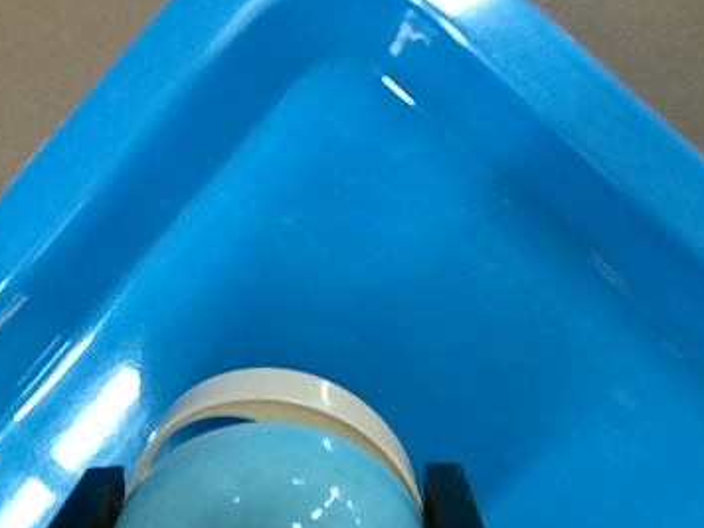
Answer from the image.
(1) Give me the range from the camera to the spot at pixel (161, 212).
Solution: Approx. 16.6 cm.
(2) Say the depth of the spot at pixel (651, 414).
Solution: Approx. 17.8 cm.
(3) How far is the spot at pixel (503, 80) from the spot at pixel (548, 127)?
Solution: Approx. 1.3 cm.
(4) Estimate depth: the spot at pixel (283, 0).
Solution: Approx. 14.1 cm.
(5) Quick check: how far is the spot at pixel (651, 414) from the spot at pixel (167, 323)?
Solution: Approx. 11.3 cm.
